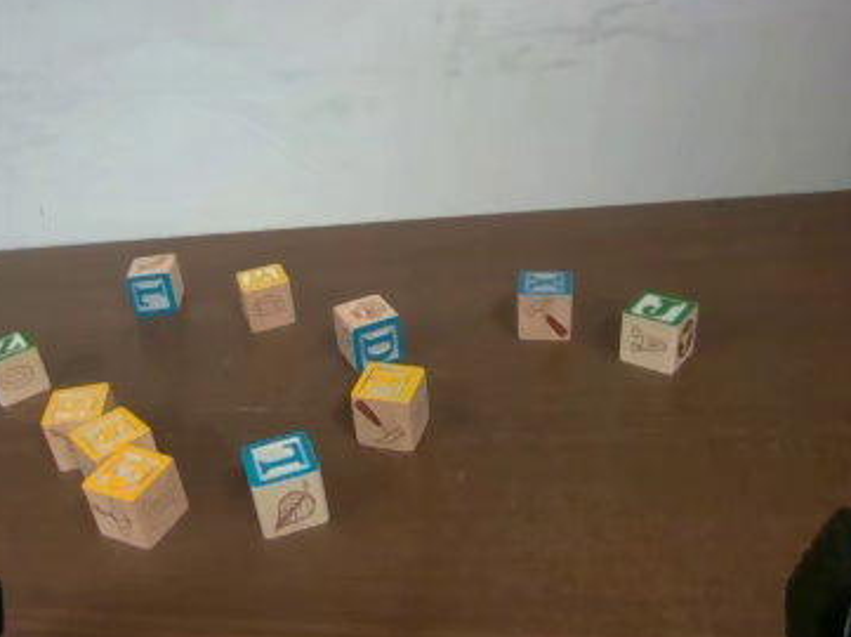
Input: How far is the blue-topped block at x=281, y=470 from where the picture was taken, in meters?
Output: Somewhere near 0.332 meters.
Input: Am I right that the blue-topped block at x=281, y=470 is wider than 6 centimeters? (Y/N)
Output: N.
